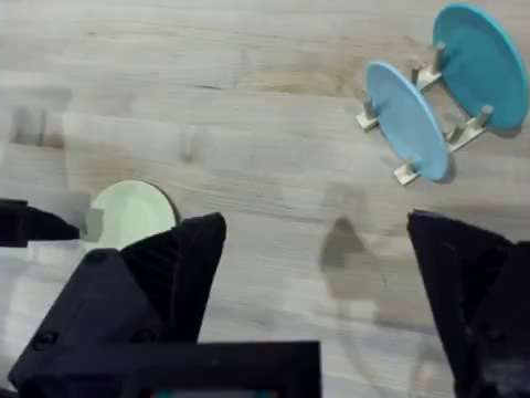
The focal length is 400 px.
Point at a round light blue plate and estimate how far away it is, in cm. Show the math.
Position in the image: (409, 123)
Endpoints: (370, 63), (442, 177)
Size in pixels = sqrt((442 - 370)^2 + (177 - 63)^2) = 135 px
Real size: about 11.1 cm
Distance = focal length * real size / size in pixels = 400 * 11.1 / 135 = 32.9 cm
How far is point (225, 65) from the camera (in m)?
0.456
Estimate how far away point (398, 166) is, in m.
0.410
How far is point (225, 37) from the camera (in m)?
0.460
